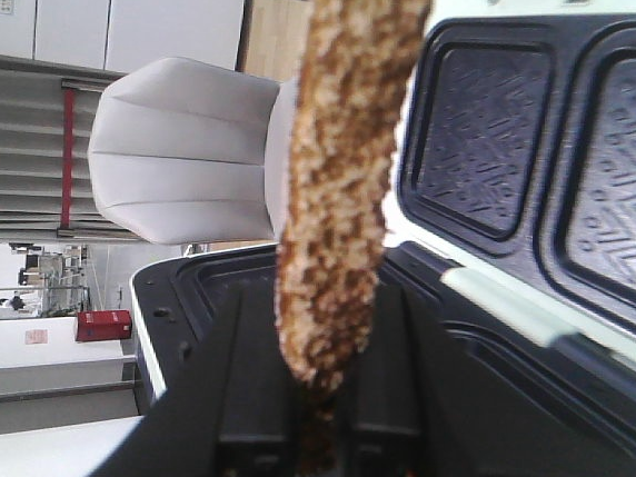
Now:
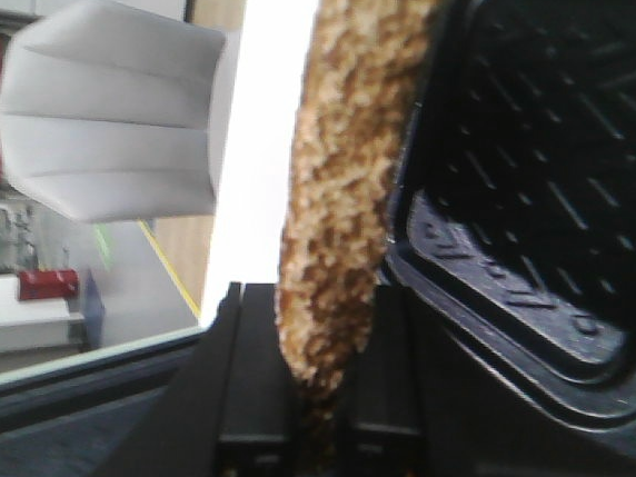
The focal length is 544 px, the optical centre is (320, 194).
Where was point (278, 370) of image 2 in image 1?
on the gripper
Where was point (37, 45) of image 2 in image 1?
[124, 95]
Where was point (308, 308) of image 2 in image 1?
moved
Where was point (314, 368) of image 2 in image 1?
moved
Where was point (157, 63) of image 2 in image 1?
[222, 109]
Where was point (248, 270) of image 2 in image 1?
hidden
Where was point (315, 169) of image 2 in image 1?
moved
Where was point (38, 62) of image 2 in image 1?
[125, 110]
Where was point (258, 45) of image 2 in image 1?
hidden
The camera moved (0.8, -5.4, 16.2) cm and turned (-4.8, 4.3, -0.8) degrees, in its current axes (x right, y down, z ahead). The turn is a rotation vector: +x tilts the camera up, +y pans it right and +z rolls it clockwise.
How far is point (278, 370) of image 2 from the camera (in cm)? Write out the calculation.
Match in image 1: it moves with the camera, so can't triangulate
Depth ≈ 8.4 cm
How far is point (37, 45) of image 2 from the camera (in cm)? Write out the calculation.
Match in image 1: (124, 95)
Lens distortion: small
Corrected for the turn = (124, 95) rotated by (4.8, -4.3, 0.8) degrees = (74, 40)
Parallax in x = 74 - 37 = 37 px
Pixels from centre = 74 - 320 = -246 px
Depth = (focal length · move right - pixels from centre · move ahead) / parallax = (544 · 0.8 - (-246) · 16.2) / 37 = (435.2 - (-3985.2)) / 37 = 4420.4 / 37 = 119.5 cm
